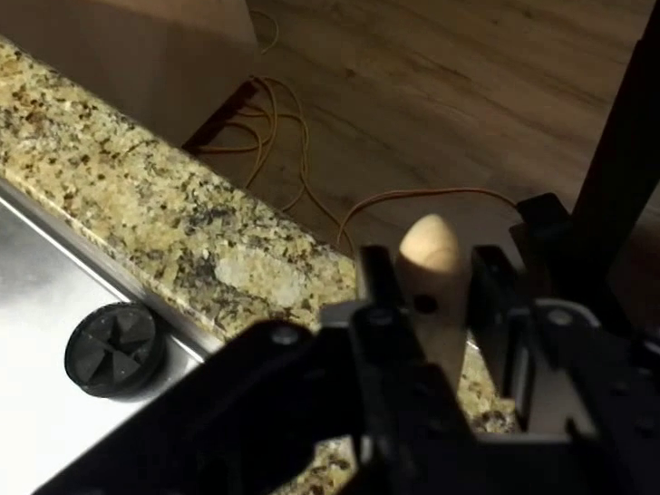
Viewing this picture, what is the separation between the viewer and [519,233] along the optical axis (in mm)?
1340

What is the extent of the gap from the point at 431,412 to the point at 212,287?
35.0 cm

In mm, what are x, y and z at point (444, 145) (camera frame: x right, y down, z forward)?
(255, -228, 1480)

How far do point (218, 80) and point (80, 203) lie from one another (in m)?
1.025

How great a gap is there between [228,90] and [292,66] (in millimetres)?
221

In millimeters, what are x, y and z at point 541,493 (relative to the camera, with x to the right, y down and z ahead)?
(27, 32, 88)

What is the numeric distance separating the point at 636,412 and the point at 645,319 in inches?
50.99

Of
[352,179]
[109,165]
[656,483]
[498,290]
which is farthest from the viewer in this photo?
[352,179]

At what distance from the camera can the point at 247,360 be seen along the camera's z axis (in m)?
0.113

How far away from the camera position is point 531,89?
1.517 meters

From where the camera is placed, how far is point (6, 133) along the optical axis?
51.2 cm

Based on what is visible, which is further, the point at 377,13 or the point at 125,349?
the point at 377,13

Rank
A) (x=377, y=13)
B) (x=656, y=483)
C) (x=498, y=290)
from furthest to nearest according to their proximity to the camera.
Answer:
1. (x=377, y=13)
2. (x=498, y=290)
3. (x=656, y=483)

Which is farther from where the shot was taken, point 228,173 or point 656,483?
point 228,173

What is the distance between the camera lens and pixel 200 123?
1.471m

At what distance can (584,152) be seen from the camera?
1429mm

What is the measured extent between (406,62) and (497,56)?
0.696ft

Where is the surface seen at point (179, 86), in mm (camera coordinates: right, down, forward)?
(-309, -329, 1344)

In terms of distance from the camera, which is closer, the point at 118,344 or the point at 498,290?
the point at 498,290

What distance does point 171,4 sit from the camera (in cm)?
120.3

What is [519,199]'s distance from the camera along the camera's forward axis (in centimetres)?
139.9

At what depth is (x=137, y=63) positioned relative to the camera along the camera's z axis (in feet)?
3.980

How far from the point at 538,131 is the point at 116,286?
3.662 feet
